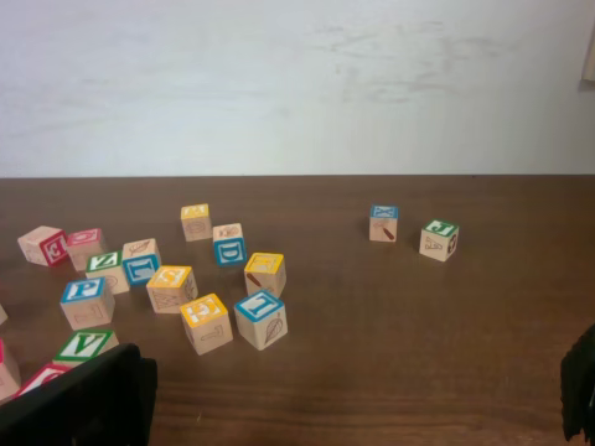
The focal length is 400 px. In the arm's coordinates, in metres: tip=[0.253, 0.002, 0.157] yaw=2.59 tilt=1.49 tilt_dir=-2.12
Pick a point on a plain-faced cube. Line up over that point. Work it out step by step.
Plain-faced cube: at (88, 297)
Going straight down, the gripper lands: below the picture
Error right in the picture ≈ -0.217 m
Error up in the picture ≈ 0.196 m
Picture right, in the arm's axes = (cos(yaw), sin(yaw)) = (cos(2.59), sin(2.59)) = (-0.852, 0.524)
Picture up, in the arm's axes = (-sin(yaw), cos(yaw)) = (-0.524, -0.852)
Move = error right * picture right + error up * picture up = -0.217 * (-0.852, 0.524) + 0.196 * (-0.524, -0.852) = (0.082, -0.281) m
Target = tip + move = (0.253, 0.002) + (0.082, -0.281) = (0.335, -0.279) m
Length of the move = sqrt(0.082^2 + (-0.281)^2) = 0.293 m
Lined up before the move (within 0.02 m)? 0.293 >= 0.02, so no
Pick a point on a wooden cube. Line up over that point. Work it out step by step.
Wooden cube: at (262, 322)
Going straight down, the gripper lands: below the picture
Error right in the picture ≈ -0.065 m
Error up in the picture ≈ 0.169 m
Picture right, in the arm's axes = (cos(yaw), sin(yaw)) = (cos(2.59), sin(2.59)) = (-0.852, 0.524)
Picture up, in the arm's axes = (-sin(yaw), cos(yaw)) = (-0.524, -0.852)
Move = error right * picture right + error up * picture up = -0.065 * (-0.852, 0.524) + 0.169 * (-0.524, -0.852) = (-0.033, -0.178) m
Target = tip + move = (0.253, 0.002) + (-0.033, -0.178) = (0.220, -0.176) m
Length of the move = sqrt((-0.033)^2 + (-0.178)^2) = 0.181 m
Lined up before the move (within 0.02 m)? 0.181 >= 0.02, so no
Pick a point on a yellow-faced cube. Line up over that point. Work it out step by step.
Yellow-faced cube: at (207, 320)
Going straight down, the gripper lands: below the picture
Error right in the picture ≈ -0.107 m
Error up in the picture ≈ 0.169 m
Picture right, in the arm's axes = (cos(yaw), sin(yaw)) = (cos(2.59), sin(2.59)) = (-0.852, 0.524)
Picture up, in the arm's axes = (-sin(yaw), cos(yaw)) = (-0.524, -0.852)
Move = error right * picture right + error up * picture up = -0.107 * (-0.852, 0.524) + 0.169 * (-0.524, -0.852) = (0.003, -0.200) m
Target = tip + move = (0.253, 0.002) + (0.003, -0.200) = (0.256, -0.198) m
Length of the move = sqrt(0.003^2 + (-0.200)^2) = 0.200 m
Lined up before the move (within 0.02 m)? 0.200 >= 0.02, so no
